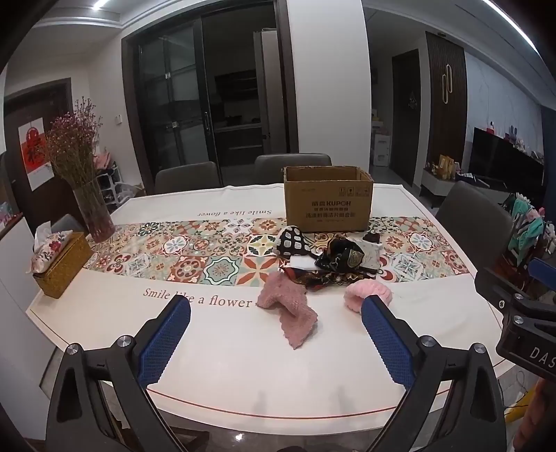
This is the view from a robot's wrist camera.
Query: The dusty-pink fluffy cloth seen at (x=288, y=308) vs the open cardboard box seen at (x=328, y=198), which is nearer the lens?
Result: the dusty-pink fluffy cloth
Query: Is point (x=390, y=272) less than 100 cm from the camera?
Result: yep
Query: For this image, is the white tablecloth seen at (x=264, y=365) less than 60 cm away from the camera?
Result: yep
Query: Ranking point (x=296, y=346) and the dark patterned scarf seen at (x=334, y=259) by distance from the camera, which comes out farther?
Result: the dark patterned scarf seen at (x=334, y=259)
Query: Given 400 cm, is point (x=398, y=139) nearer the camera than that?
Result: yep
Query: quick q: point (x=311, y=89) under 80 cm from the cam?
Result: nope
Query: Point (x=146, y=261) nearer to the lens than point (x=351, y=72)?
Result: yep
Query: i need the depth for point (x=214, y=70)
Use centimetres.
Result: 277.0 cm
